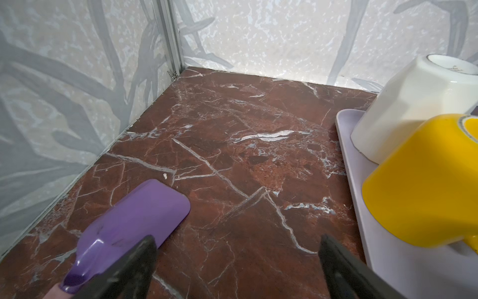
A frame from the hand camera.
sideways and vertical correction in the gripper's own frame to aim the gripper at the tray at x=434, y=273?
right by 7.1 in, then down by 3.0 in
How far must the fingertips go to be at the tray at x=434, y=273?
7.7 in
